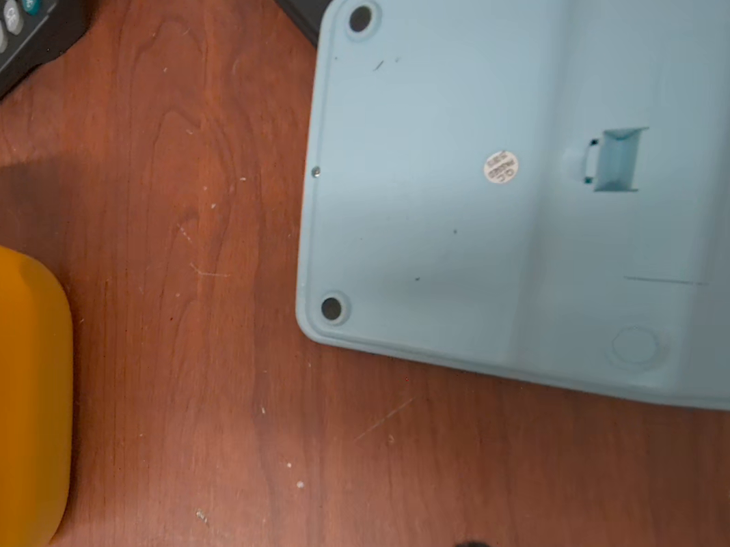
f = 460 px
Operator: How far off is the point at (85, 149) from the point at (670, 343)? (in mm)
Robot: 239 mm.
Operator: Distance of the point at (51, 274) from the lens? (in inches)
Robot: 7.3 in.
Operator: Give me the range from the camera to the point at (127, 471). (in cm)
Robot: 18.4 cm.
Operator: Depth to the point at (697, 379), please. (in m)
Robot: 0.142 m.
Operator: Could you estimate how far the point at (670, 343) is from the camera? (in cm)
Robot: 13.9 cm.
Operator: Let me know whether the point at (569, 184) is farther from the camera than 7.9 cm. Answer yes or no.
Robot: Yes.
